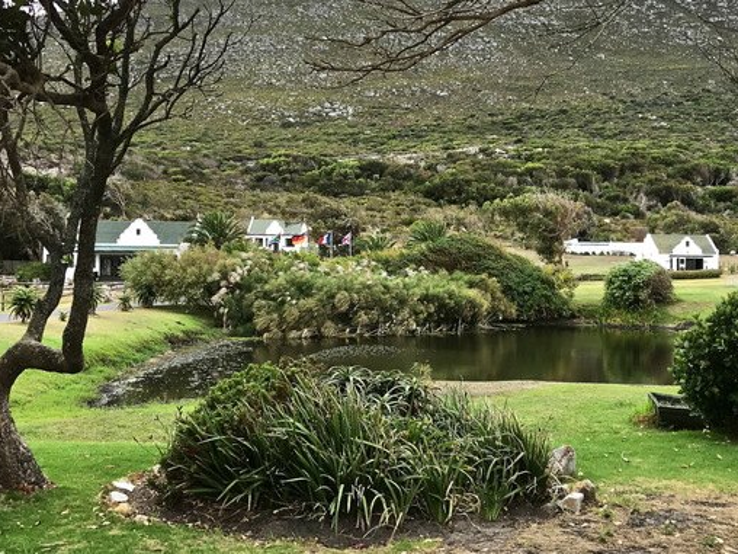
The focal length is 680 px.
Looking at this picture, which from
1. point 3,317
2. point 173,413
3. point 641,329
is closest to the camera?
point 173,413

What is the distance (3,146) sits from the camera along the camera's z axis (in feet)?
14.7

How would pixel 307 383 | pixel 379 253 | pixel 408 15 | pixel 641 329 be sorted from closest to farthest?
pixel 408 15, pixel 307 383, pixel 641 329, pixel 379 253

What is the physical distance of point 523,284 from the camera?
35.1 metres

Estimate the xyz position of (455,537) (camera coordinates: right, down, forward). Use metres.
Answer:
(0.67, 2.00, 5.20)

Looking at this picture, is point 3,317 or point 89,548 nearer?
point 89,548

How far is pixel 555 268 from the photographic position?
122 ft

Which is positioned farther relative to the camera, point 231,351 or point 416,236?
point 416,236

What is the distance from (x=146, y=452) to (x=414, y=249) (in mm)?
30039

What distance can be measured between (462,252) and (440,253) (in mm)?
1214

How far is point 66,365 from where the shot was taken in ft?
20.3

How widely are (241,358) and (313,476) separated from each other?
18594mm

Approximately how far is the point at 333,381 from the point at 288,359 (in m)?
0.52

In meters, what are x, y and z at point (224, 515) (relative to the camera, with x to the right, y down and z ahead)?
(-1.21, 2.00, 5.76)

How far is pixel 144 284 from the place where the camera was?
3405 centimetres

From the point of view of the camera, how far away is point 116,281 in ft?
173

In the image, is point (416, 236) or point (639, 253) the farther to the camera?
point (639, 253)

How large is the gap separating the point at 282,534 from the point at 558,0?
5713 millimetres

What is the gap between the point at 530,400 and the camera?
13309mm

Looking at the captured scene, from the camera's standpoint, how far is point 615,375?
19765mm

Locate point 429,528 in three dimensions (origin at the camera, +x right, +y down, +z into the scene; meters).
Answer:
(0.48, 2.01, 5.41)

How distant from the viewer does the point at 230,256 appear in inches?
1392

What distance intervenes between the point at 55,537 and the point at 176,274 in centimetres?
2938
